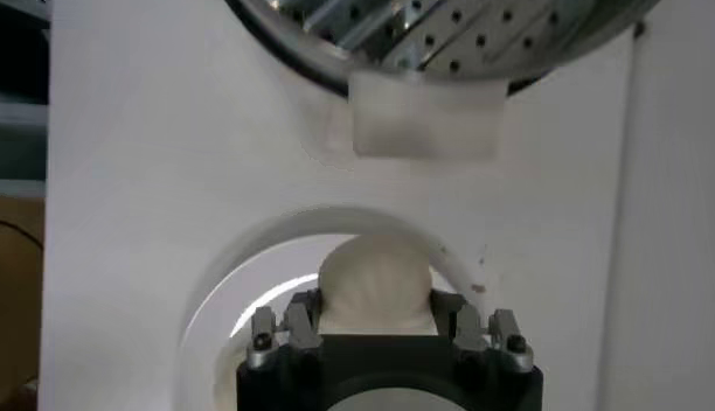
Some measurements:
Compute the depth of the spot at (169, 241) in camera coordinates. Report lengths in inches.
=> 15.3 in
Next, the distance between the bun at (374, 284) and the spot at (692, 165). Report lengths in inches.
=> 14.6 in
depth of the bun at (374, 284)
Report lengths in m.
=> 0.232 m
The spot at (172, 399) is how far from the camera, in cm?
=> 39.5 cm
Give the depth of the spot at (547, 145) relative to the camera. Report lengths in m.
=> 0.414 m
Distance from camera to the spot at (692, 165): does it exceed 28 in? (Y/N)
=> N
